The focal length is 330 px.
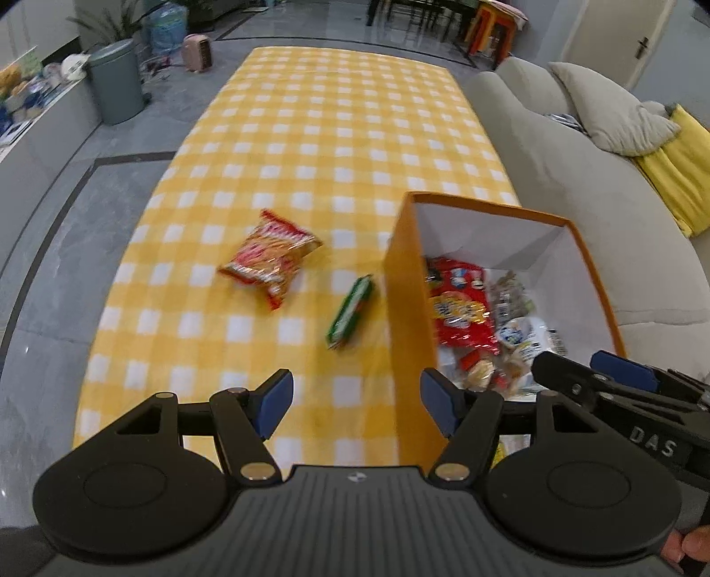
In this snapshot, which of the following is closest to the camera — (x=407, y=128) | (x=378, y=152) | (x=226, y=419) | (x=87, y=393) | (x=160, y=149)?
(x=226, y=419)

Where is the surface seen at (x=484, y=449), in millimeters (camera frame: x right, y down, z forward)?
(29, 35, 65)

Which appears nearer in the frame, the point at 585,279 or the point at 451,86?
the point at 585,279

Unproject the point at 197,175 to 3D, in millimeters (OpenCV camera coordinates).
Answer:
(-242, -184, 440)

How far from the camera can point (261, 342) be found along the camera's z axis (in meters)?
0.328

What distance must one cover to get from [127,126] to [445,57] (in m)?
2.363

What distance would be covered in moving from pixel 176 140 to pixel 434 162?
1.124 meters

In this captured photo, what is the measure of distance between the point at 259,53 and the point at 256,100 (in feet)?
1.127

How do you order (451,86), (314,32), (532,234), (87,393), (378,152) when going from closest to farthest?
(87,393)
(532,234)
(378,152)
(451,86)
(314,32)

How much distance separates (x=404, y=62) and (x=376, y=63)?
112 millimetres

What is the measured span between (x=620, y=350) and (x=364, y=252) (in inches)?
12.49

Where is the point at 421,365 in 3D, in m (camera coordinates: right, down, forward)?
(0.050, 0.053, 0.245)

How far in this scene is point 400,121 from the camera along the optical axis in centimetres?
58.7

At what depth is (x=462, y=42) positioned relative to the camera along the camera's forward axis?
2343 mm

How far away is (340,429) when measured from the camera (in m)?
0.296

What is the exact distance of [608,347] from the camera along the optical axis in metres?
0.269

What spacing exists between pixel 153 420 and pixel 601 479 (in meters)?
0.112

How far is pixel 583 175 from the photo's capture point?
652 mm

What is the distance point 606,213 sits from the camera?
587mm

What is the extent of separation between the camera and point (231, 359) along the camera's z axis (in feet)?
1.028

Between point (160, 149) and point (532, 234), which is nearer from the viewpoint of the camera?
point (532, 234)

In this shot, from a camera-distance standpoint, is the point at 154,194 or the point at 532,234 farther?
the point at 154,194

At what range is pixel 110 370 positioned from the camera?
281mm
